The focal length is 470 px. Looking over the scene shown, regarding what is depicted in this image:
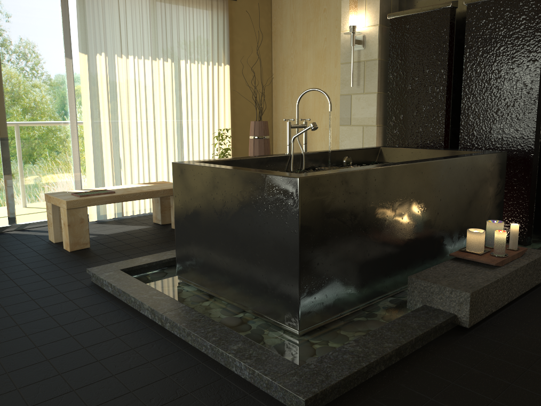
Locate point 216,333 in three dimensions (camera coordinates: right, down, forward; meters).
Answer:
(-0.23, 0.57, 2.07)

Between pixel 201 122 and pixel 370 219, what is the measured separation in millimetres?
3380

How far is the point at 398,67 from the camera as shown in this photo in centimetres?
430

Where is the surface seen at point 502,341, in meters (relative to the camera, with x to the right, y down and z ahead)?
(1.04, 0.62, 2.13)

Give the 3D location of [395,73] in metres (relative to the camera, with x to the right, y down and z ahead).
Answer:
(1.15, -1.19, 4.33)

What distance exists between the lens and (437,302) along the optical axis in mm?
2300

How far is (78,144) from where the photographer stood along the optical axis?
4.67m

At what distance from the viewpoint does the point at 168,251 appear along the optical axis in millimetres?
3652

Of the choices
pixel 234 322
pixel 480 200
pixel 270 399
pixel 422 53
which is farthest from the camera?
pixel 422 53

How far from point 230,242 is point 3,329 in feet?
3.84

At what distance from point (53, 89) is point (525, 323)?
4.27 meters

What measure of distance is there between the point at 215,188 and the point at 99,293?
977 millimetres

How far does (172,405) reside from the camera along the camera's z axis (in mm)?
1687

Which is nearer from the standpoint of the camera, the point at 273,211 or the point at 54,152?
the point at 273,211

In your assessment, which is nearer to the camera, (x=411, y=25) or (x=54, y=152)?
(x=411, y=25)

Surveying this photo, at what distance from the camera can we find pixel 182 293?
2.73 m

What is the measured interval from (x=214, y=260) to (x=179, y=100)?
300 centimetres

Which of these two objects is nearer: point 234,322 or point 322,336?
point 322,336

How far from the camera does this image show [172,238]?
4.04m

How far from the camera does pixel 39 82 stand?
14.3 feet

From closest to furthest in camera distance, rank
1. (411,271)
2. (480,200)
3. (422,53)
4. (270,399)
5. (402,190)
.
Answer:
(270,399), (402,190), (411,271), (480,200), (422,53)

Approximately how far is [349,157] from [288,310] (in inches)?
73.1

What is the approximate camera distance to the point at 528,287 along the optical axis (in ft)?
8.74
